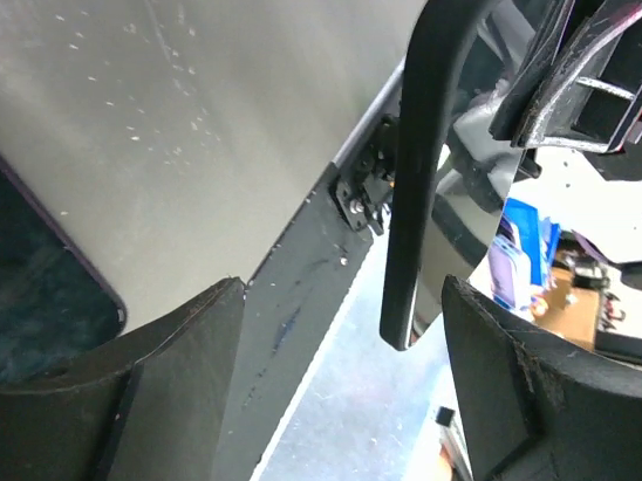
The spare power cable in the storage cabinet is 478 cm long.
Q1. How much is the distance from the spot located at (x=15, y=266) to the spot at pixel (x=465, y=427) in mm? Return JSON.
A1. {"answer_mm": 192}

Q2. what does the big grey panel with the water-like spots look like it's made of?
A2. Metal, probably stainless steel

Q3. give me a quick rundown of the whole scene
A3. Two dark gripper fingers reach in from the bottom, in front of a spotted grey metal panel with a dark rounded-corner area at the left. A black bar-like part hangs down near the middle, with a small metal bracket or hinge behind it. Blue and brown items are blurred in the background on the right.

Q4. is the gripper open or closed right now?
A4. It's open, with a wide gap between the two fingers.

Q5. I'd like the distance from the camera to the spot located at (x=15, y=266). (in mm) Return JSON.
A5. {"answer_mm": 201}

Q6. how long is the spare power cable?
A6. 478 cm

